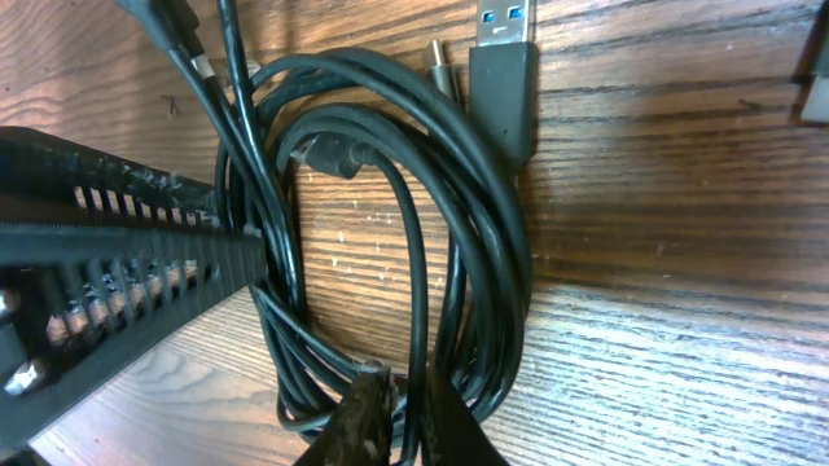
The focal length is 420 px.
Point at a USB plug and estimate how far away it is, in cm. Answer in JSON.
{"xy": [505, 53], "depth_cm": 9.4}
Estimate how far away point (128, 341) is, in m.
0.12
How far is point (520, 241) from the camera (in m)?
0.10
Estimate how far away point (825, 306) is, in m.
0.08
